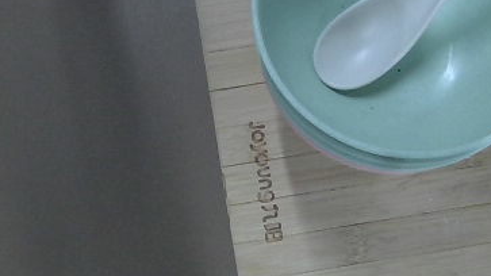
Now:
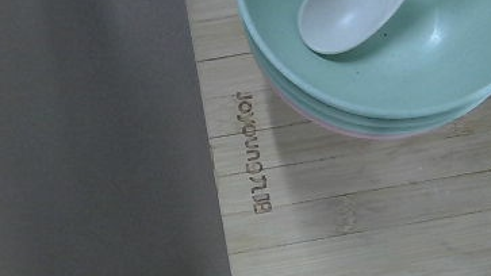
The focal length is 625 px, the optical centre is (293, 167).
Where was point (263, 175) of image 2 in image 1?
[274, 204]
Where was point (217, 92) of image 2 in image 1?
[230, 121]
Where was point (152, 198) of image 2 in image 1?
[163, 224]
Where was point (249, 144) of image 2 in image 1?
[261, 173]
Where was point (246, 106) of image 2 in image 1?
[259, 135]
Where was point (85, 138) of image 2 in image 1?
[98, 165]
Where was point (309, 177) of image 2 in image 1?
[320, 207]
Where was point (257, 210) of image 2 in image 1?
[269, 239]
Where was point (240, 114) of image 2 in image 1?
[252, 143]
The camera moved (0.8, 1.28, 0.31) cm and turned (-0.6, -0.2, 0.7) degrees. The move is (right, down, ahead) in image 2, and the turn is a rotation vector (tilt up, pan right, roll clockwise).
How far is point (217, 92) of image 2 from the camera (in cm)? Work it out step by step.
Match in image 1: (230, 121)
Lens distortion: small
Corrected for the turn = (230, 121) rotated by (0.6, 0.2, -0.7) degrees = (232, 115)
Parallax in y = 115 - 92 = 23 px
Pixels from centre = 115 - 167 = -52 px
Depth = (focal length · move down - pixels from centre · move ahead) / parallax = (625 · 1.28 - (-52) · 0.31) / 23 = (800 - (-16.12)) / 23 = 816.12 / 23 = 35.5 cm
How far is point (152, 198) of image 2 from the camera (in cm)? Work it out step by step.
Match in image 1: (163, 224)
Lens distortion: small
Corrected for the turn = (163, 224) rotated by (0.6, 0.2, -0.7) degrees = (166, 219)
Parallax in y = 219 - 198 = 21 px
Pixels from centre = 219 - 167 = 52 px
Depth = (focal length · move down - pixels from centre · move ahead) / parallax = (625 · 1.28 - 52 · 0.31) / 21 = (800 - 16.12) / 21 = 783.88 / 21 = 37.3 cm
